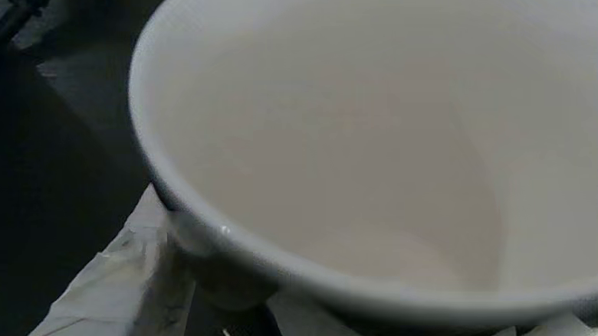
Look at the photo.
what's the real distance pixel (44, 24) to pixel (96, 50)
[A] 0.6cm
[B] 2.4cm
[C] 1.2cm
[D] 5.1cm
[B] 2.4cm
how far away is pixel (97, 192) from the camera in this shot
[A] 17.8cm
[B] 28.1cm
[A] 17.8cm
If you measured straight from pixel (71, 95) to pixel (136, 16) with a ruler, what would you get?
[A] 1.9cm
[B] 4.3cm
[C] 2.9cm
[D] 6.5cm
[B] 4.3cm
What's the depth of pixel (71, 95) in this frame?
[A] 28.7cm
[B] 19.6cm
[B] 19.6cm
